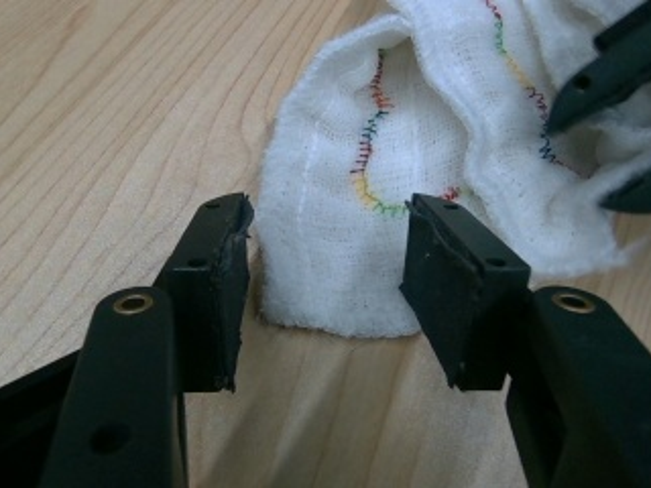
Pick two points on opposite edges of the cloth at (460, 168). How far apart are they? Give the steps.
Real span ≈ 8.9 cm
Opposite edges: (263, 168), (649, 168)
Apparent span = 649 - 263 = 386 px
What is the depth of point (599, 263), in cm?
11.4
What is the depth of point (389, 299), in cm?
10.5
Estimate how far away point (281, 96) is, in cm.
13.4
